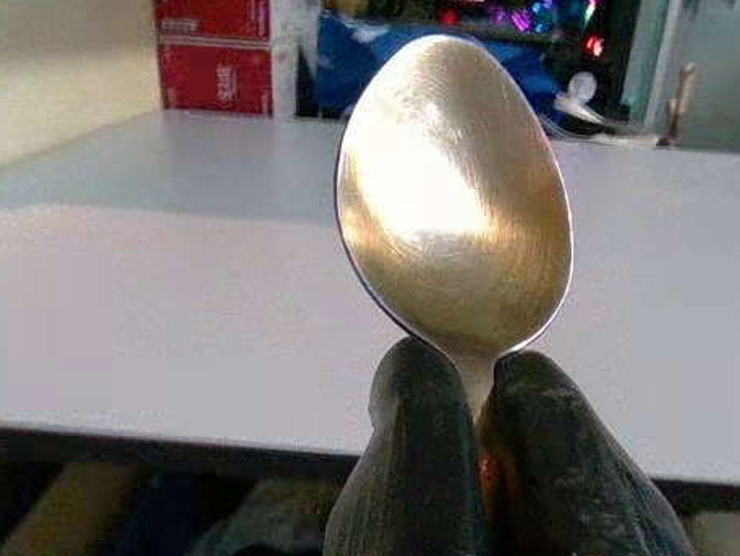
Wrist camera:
1. How wide is the spoon at (455, 187) where the fingers would close on it?
Options: 5.3 cm | 11.4 cm | 3.6 cm | 7.7 cm
5.3 cm
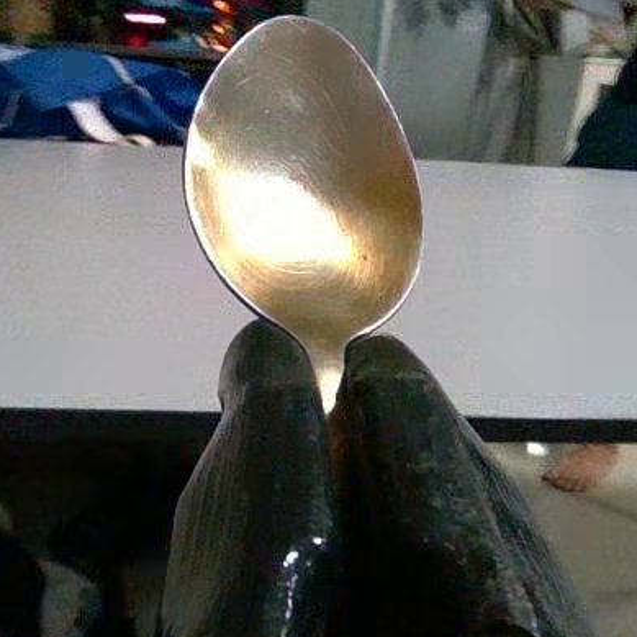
2. How wide is the shiny silver metal spoon at (303, 192) where the fingers would close on it?
Options: 40.2 cm | 20.3 cm | 10.3 cm | 5.2 cm
5.2 cm
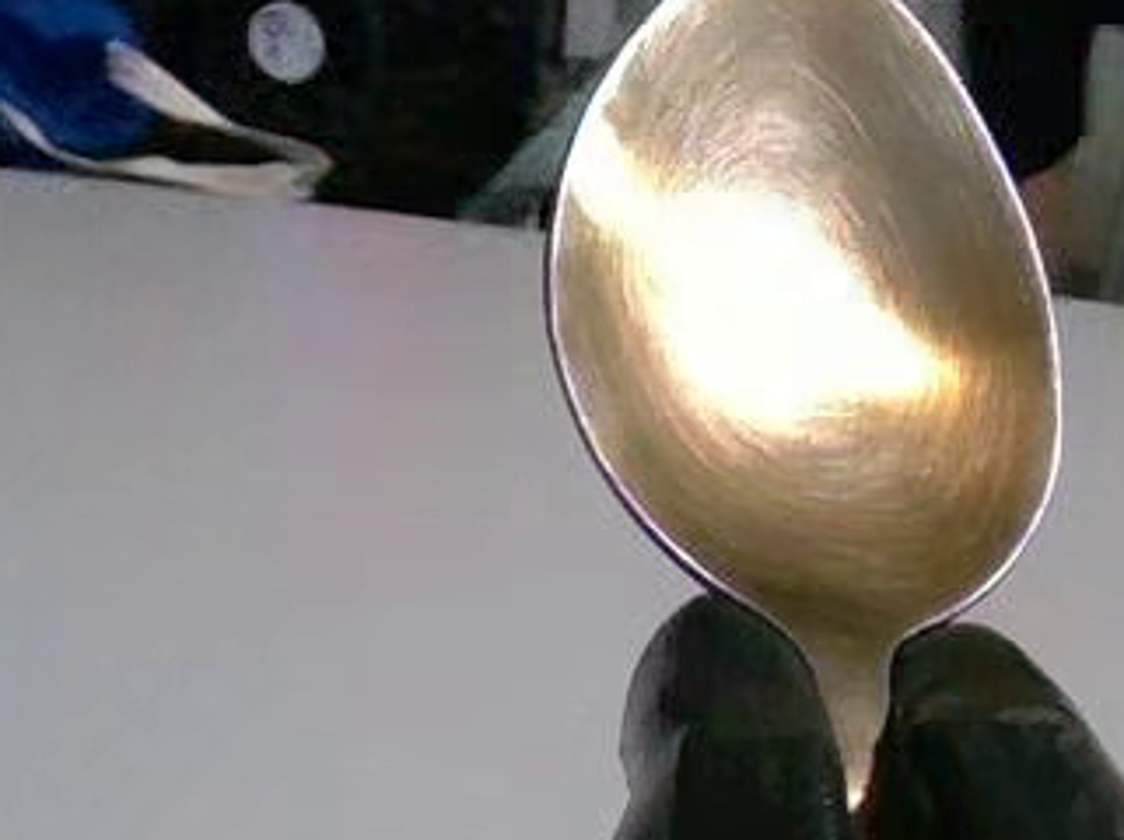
3. How wide is the gold spoon at (807, 323) where the fingers would close on it?
Options: 5.2 cm | 24.6 cm | 11.3 cm | 2.4 cm
5.2 cm
